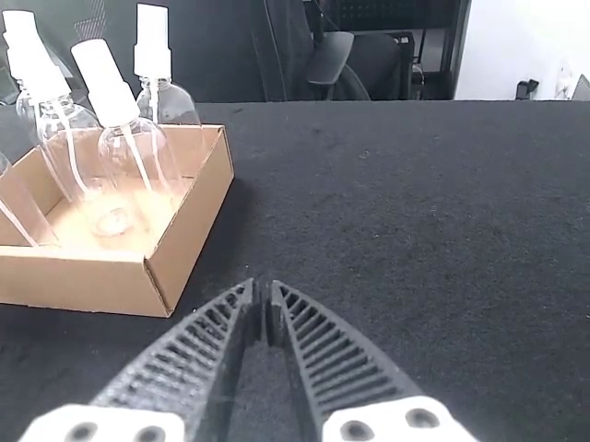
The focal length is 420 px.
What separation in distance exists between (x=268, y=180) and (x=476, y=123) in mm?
186

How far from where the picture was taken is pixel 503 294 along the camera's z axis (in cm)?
23.8

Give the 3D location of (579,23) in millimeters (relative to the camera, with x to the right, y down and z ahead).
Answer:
(833, -553, 1192)

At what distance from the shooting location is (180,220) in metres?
0.263

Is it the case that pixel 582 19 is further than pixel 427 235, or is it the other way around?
pixel 582 19

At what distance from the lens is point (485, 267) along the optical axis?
25.2 centimetres

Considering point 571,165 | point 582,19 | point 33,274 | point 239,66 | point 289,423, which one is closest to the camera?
point 289,423

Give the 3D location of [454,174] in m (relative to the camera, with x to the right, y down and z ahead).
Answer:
(0.124, -0.031, 0.316)

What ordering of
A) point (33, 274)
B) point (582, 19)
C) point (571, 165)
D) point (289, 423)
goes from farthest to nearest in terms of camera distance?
1. point (582, 19)
2. point (571, 165)
3. point (33, 274)
4. point (289, 423)

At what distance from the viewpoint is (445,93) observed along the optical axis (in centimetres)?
182.7

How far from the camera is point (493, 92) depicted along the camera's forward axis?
158.9 cm

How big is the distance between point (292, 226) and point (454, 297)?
115 millimetres

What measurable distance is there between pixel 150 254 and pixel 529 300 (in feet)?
0.692

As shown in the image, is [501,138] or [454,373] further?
[501,138]

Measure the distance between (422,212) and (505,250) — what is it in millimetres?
57

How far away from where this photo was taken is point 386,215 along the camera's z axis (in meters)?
0.293

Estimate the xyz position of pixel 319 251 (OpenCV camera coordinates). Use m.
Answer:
(0.020, 0.024, 0.277)

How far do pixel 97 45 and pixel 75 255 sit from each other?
0.115 m

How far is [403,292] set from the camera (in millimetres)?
246

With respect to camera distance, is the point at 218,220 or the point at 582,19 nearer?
the point at 218,220

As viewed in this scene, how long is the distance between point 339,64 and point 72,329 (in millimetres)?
757

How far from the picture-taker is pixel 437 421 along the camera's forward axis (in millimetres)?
77

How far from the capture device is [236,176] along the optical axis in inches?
13.77
